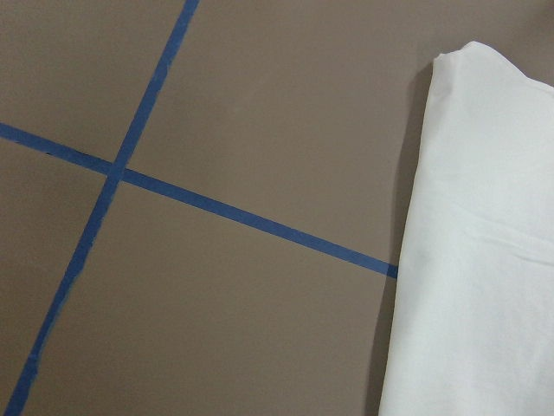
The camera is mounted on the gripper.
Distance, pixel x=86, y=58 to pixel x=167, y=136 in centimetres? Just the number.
8.4
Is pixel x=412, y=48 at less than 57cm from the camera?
Yes
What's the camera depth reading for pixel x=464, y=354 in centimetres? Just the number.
32.4
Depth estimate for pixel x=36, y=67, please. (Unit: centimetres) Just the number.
29.2
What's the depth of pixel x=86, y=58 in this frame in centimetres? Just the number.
30.1
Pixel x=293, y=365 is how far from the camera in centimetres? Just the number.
29.7
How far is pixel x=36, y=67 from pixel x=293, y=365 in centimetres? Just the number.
28.8
